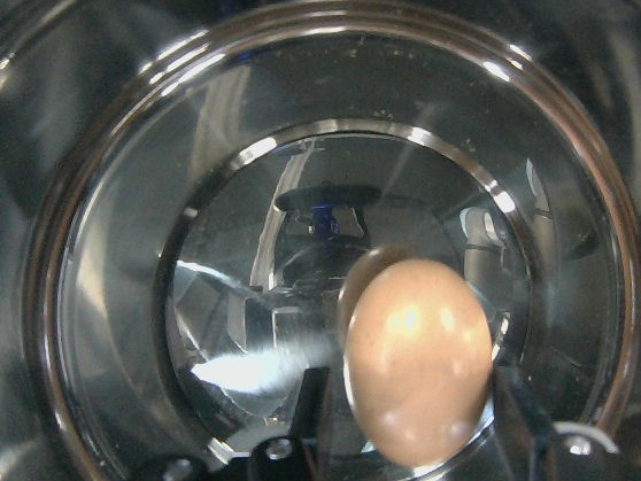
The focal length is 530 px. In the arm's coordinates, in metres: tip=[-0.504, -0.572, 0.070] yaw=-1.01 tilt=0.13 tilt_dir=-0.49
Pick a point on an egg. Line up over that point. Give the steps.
Egg: pixel (417, 340)
Where the gripper would land: (411, 397)
Offset right in the picture ≈ -0.003 m
Offset up in the picture ≈ 0.024 m
Picture right, in the arm's axes = (cos(yaw), sin(yaw)) = (cos(-1.01), sin(-1.01)) = (0.532, -0.847)
Picture up, in the arm's axes = (-sin(yaw), cos(yaw)) = (0.847, 0.532)
Move = offset right × picture right + offset up × picture up = -0.003 × (0.532, -0.847) + 0.024 × (0.847, 0.532) = (0.019, 0.015) m
Target = tip + move = (-0.504, -0.572) + (0.019, 0.015) = (-0.485, -0.557) m
Distance to move = √(0.019² + 0.015²) = 0.024 m
Lined up to begin with (within 0.02 m)? 0.024 ≥ 0.02, so no
